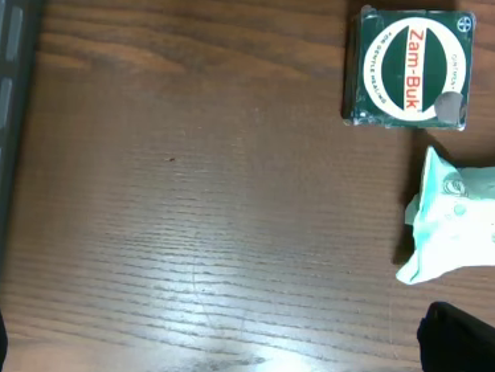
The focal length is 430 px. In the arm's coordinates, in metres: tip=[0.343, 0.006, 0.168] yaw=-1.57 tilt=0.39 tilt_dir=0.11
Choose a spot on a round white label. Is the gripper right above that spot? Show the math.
Round white label: at (410, 66)
Spot straight below the gripper: (218, 209)
Error right in the picture ≈ 0.104 m
Error up in the picture ≈ 0.084 m
Picture right, in the arm's axes = (cos(yaw), sin(yaw)) = (cos(-1.57), sin(-1.57)) = (0.001, -1.000)
Picture up, in the arm's axes = (-sin(yaw), cos(yaw)) = (1.000, 0.001)
Move = error right × picture right + error up × picture up = 0.104 × (0.001, -1.000) + 0.084 × (1.000, 0.001) = (0.084, -0.104) m
Goal = tip + move = (0.343, 0.006) + (0.084, -0.104) = (0.427, -0.098) m
Length of the move = √(0.084² + (-0.104)²) = 0.134 m
Lined up (within 0.02 m)? 0.134 ≥ 0.02, so no
